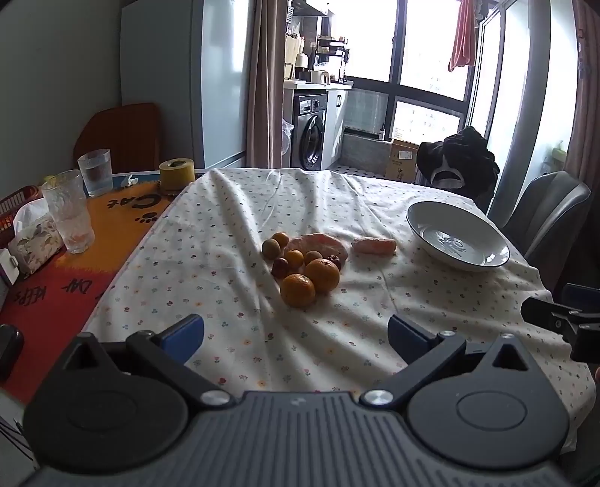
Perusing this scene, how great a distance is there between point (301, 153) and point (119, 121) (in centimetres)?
126.4

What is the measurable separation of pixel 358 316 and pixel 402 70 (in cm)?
290.7

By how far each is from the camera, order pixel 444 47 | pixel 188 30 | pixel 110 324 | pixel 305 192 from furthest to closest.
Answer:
pixel 444 47, pixel 188 30, pixel 305 192, pixel 110 324

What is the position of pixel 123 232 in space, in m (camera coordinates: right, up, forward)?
(-0.307, 0.032, 0.425)

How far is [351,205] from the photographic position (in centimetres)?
54.6

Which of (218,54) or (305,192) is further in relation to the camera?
(218,54)

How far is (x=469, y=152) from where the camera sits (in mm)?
1129

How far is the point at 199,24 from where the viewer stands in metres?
0.728

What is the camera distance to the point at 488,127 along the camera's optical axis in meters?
1.562

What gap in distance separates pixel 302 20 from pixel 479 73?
1.865 m

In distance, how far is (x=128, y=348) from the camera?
0.079 meters

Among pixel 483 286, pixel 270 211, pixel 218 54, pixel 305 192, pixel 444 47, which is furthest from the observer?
pixel 444 47

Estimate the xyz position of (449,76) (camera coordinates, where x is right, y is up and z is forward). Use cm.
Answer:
(152.8, 173.7, 208.4)

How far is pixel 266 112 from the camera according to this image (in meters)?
1.251

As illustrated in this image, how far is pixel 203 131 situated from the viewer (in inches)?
38.93

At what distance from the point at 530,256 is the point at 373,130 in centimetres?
235.1

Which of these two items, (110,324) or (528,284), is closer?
(110,324)

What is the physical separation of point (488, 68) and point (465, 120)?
70.9cm

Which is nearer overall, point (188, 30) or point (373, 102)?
point (188, 30)

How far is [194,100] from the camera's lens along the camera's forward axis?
91.5 cm

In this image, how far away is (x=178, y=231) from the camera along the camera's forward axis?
42.7 centimetres

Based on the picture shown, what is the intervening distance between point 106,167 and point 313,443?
712 mm

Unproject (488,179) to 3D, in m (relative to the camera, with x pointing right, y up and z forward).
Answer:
(0.945, 0.351, 1.108)
